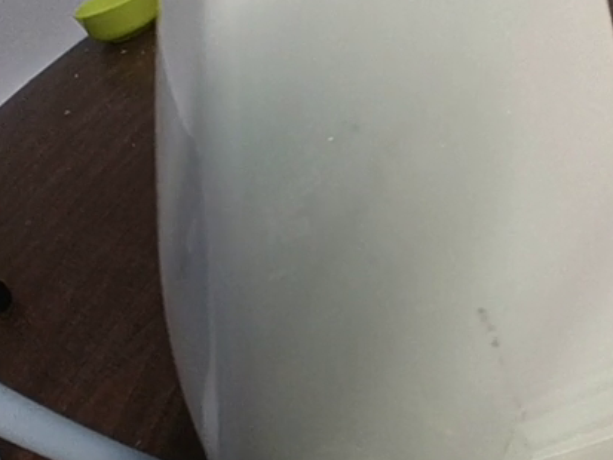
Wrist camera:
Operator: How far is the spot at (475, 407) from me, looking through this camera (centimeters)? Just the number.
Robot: 7.2
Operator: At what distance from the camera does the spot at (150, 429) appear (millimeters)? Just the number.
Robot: 202
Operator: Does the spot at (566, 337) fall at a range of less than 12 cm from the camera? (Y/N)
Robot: Y
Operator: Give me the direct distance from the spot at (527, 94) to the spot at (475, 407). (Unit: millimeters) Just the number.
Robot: 48
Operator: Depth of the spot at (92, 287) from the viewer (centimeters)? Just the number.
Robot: 27.1
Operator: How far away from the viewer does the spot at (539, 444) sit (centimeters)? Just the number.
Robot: 8.1
